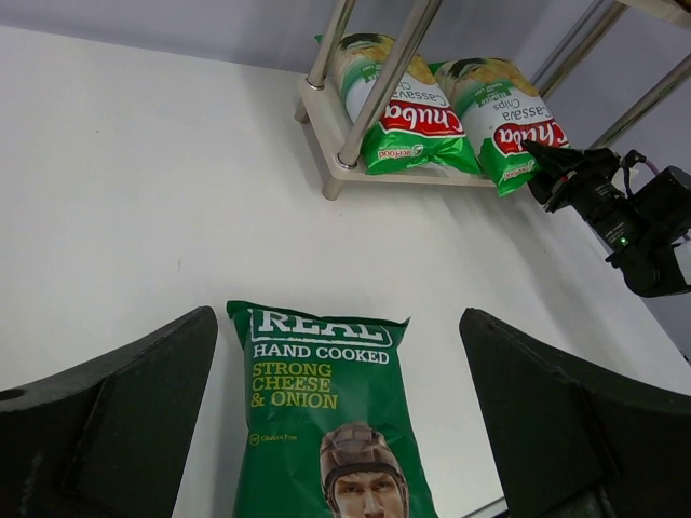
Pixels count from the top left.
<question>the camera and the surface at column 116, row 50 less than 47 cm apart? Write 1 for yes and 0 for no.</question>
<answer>0</answer>
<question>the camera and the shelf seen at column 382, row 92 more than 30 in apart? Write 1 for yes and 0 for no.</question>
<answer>0</answer>
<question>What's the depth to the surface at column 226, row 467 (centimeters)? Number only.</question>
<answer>35.7</answer>
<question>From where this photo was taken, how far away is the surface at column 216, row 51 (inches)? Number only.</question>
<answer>26.6</answer>
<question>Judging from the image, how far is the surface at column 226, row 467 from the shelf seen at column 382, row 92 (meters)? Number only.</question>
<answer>0.405</answer>
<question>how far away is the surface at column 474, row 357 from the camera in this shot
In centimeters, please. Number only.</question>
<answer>13.8</answer>
